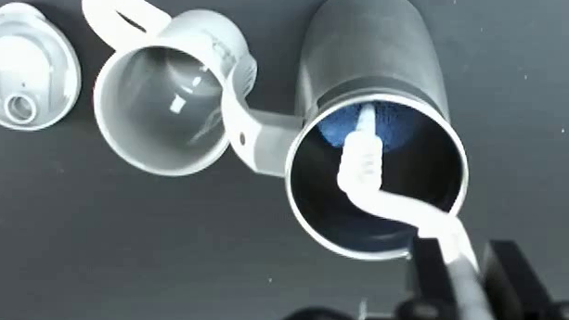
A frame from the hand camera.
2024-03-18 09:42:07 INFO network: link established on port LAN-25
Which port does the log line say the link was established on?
The link was established on port LAN-25.

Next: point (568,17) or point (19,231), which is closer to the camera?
Point (568,17).

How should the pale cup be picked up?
Grip it by its handle.

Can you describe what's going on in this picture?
A long white tool with a blue end is reaching into a dark grey cylindrical container with a handle. Next to it are a pale cup with a handle and a light-coloured round lid-like piece, all on a dark surface. The dark shapes at the bottom edge look like part of the gripper.

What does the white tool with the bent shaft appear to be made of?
It looks like it is made of plastic.

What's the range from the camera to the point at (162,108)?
48.0 centimeters.

